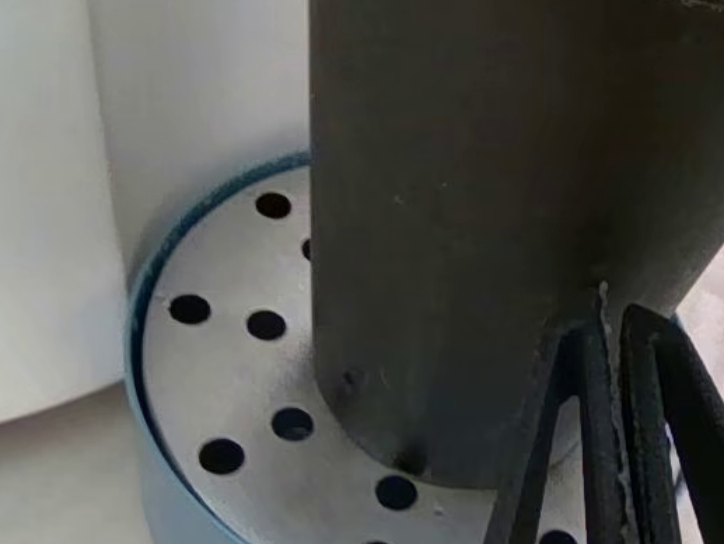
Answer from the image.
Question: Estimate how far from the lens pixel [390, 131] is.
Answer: ~11.3 centimetres

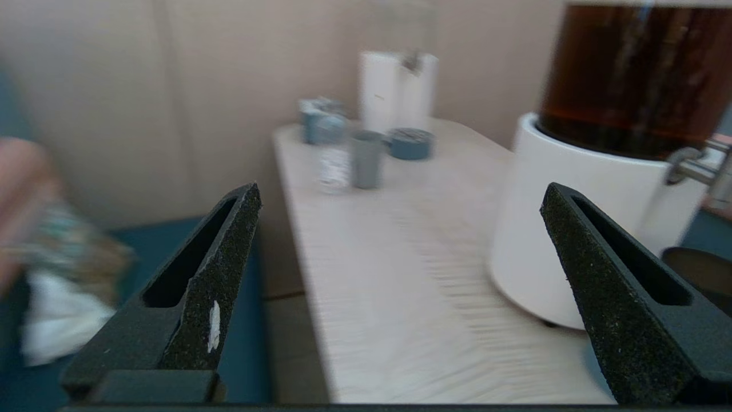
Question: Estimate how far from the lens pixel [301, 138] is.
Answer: ~111.1 centimetres

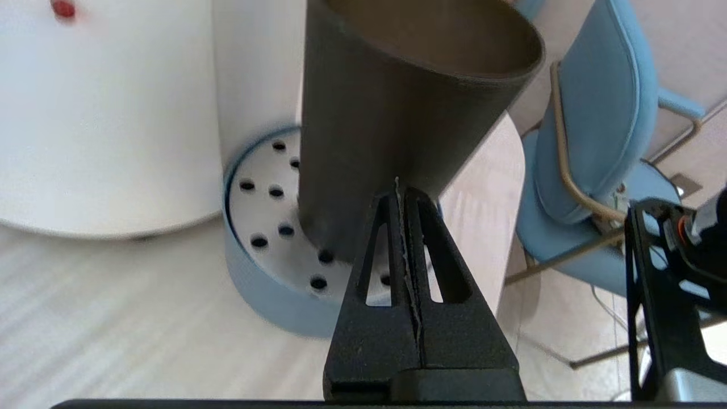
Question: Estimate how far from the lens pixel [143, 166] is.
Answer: ~16.0 centimetres

